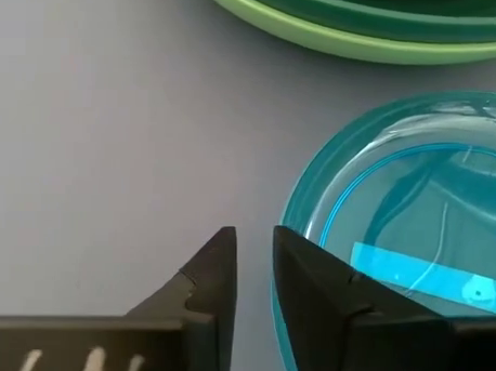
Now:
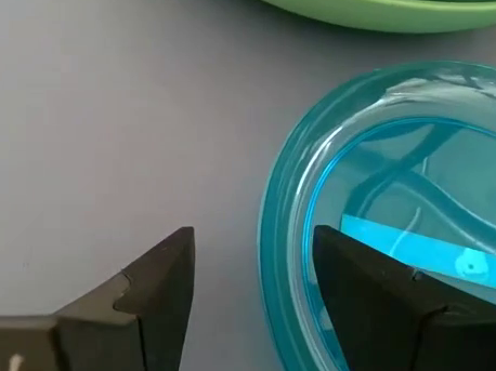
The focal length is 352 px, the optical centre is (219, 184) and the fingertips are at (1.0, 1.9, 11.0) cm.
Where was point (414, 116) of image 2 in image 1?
[431, 145]
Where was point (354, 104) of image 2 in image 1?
[372, 134]
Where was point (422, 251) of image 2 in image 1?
[430, 278]
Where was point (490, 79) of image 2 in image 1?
out of view
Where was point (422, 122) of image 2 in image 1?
[439, 150]
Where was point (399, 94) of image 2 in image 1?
[413, 126]
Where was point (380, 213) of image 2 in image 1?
[392, 241]
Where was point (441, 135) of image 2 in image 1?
[460, 162]
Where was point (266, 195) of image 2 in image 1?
[284, 216]
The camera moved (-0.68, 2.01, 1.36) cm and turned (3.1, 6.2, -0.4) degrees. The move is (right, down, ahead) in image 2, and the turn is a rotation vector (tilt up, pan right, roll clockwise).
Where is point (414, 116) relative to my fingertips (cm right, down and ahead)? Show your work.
Same point in image 1: (431, 145)
Lens distortion: small
With the camera's turn undone = (431, 145) rotated by (-3.1, -6.2, 0.4) degrees = (382, 167)
Shift in y = 167 - 116 = 51 px
Pixels from centre = 167 - 184 = -17 px
Depth = (focal length * move down - pixels from centre * move ahead) / shift = (352 * 2.01 - (-17) * 1.36) / 51 = (707.52 - (-23.12)) / 51 = 730.64 / 51 = 14.3 cm
Right of the camera = (x - centre x) * depth / focal length = (414 - 219) * 14.3 / 352 = 7.9 cm
Down from the camera = (y - centre y) * depth / focal length = (116 - 184) * 14.3 / 352 = -2.8 cm
Offset = (right, down, depth) - fingertips = (7.9, -2.8, 14.3) - (1.0, 1.9, 11.0) = (6.9, -4.7, 3.3) cm
If I closed now, would that point be between the fingertips? no
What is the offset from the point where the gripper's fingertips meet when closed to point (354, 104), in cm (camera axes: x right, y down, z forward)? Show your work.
Same point in image 1: (372, 134)
Lens distortion: small
With the camera's turn undone = (372, 134) rotated by (-3.1, -6.2, 0.4) degrees = (328, 156)
Shift in y = 156 - 104 = 52 px
Pixels from centre = 156 - 184 = -28 px
Depth = (focal length * move down - pixels from centre * move ahead) / shift = (352 * 2.01 - (-28) * 1.36) / 52 = (707.52 - (-38.08)) / 52 = 745.6 / 52 = 14.3 cm
Right of the camera = (x - centre x) * depth / focal length = (354 - 219) * 14.3 / 352 = 5.5 cm
Down from the camera = (y - centre y) * depth / focal length = (104 - 184) * 14.3 / 352 = -3.2 cm
Offset = (right, down, depth) - fingertips = (5.5, -3.2, 14.3) - (1.0, 1.9, 11.0) = (4.5, -5.1, 3.3) cm
If I closed now, would that point be between the fingertips? no
